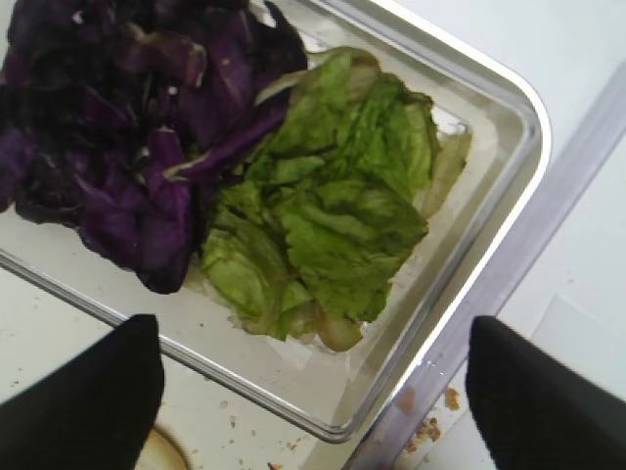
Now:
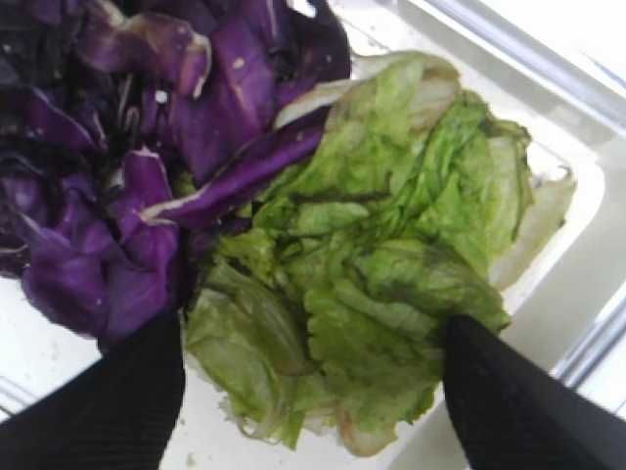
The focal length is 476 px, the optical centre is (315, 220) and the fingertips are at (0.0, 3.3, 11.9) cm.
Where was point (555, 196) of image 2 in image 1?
[457, 145]
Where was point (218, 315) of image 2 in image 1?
[223, 243]
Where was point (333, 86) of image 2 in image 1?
[294, 75]
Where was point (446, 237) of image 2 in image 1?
[377, 173]
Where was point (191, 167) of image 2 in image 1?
[197, 139]
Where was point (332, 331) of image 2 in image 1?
[303, 242]
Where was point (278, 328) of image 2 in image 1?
[267, 252]
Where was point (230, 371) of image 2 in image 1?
[234, 287]
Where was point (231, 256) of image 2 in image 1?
[230, 205]
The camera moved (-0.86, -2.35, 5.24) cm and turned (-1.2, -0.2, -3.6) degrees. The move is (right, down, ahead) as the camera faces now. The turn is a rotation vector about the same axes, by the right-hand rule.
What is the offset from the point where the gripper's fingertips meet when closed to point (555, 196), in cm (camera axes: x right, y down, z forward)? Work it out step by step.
Same point in image 1: (457, 145)
Lens distortion: small
Corrected for the turn = (457, 145) rotated by (1.2, 0.2, 3.6) degrees = (464, 144)
Shift in x = 464 - 555 = -91 px
Pixels from centre = 464 - 315 = 149 px
Depth = (focal length · move right - pixels from centre · move ahead) / shift = (476 · (-0.86) - 149 · 5.24) / (-91) = (-409.36 - 780.76) / (-91) = -1190.12 / (-91) = 13.1 cm
Right of the camera = (x - centre x) · depth / focal length = (555 - 315) · 13.1 / 476 = 6.6 cm
Down from the camera = (y - centre y) · depth / focal length = (196 - 220) · 13.1 / 476 = -0.7 cm
Offset = (right, down, depth) - fingertips = (6.6, -0.7, 13.1) - (0.0, 3.3, 11.9) = (6.6, -4.0, 1.2) cm
Between the fingers? no
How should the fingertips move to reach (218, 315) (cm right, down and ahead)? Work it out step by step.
Same point in image 1: (223, 243)
Lens distortion: small
Corrected for the turn = (223, 243) rotated by (1.2, 0.2, 3.6) degrees = (224, 227)
Shift in y = 227 - 315 = -88 px
Pixels from centre = 227 - 220 = 7 px
Depth = (focal length · move down - pixels from centre · move ahead) / shift = (476 · (-2.35) - 7 · 5.24) / (-88) = (-1118.6 - 36.68) / (-88) = -1155.28 / (-88) = 13.1 cm
Right of the camera = (x - centre x) · depth / focal length = (218 - 315) · 13.1 / 476 = -2.7 cm
Down from the camera = (y - centre y) · depth / focal length = (315 - 220) · 13.1 / 476 = 2.6 cm
Offset = (right, down, depth) - fingertips = (-2.7, 2.6, 13.1) - (0.0, 3.3, 11.9) = (-2.7, -0.7, 1.2) cm
Between the fingers? maybe
